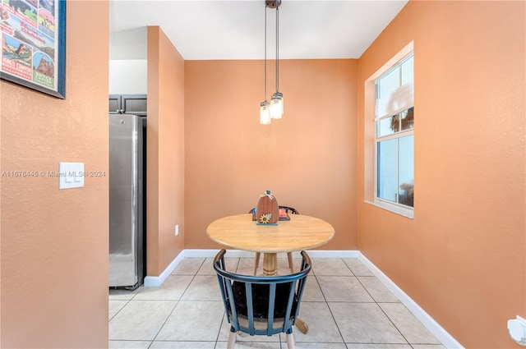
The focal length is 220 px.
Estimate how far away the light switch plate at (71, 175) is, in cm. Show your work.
Edge pixels: (71, 162), (71, 188)
Actual size ≈ 11.9 cm
Apparent size = 188 - 162 = 26 px
Depth = focal length × actual size / apparent size = 220 × 11.9 / 26 = 100.7 cm
